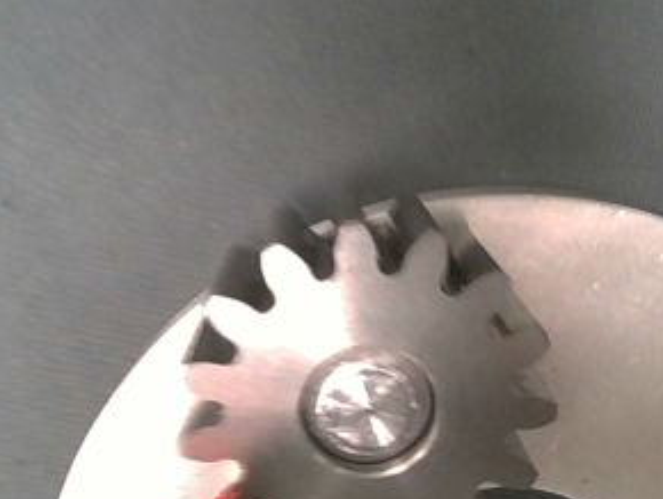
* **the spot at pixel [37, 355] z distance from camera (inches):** 5.3
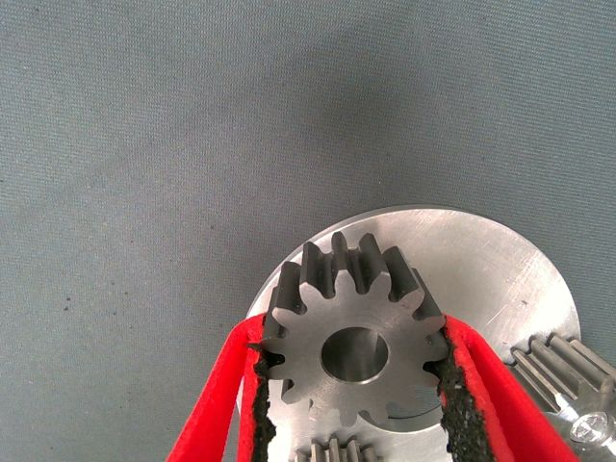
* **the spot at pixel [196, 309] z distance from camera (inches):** 5.7
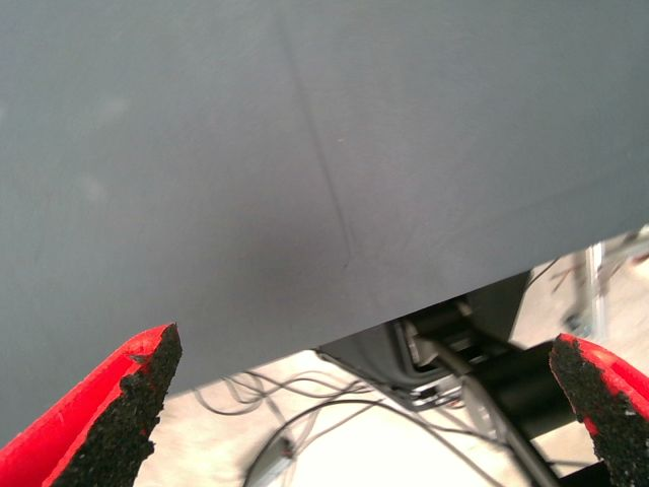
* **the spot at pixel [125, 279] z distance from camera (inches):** 12.5
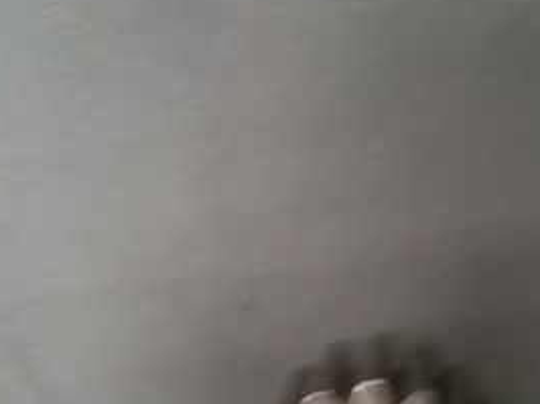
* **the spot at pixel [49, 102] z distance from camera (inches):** 6.0
